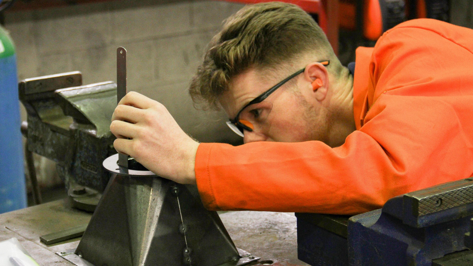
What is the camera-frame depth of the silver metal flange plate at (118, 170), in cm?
168.1
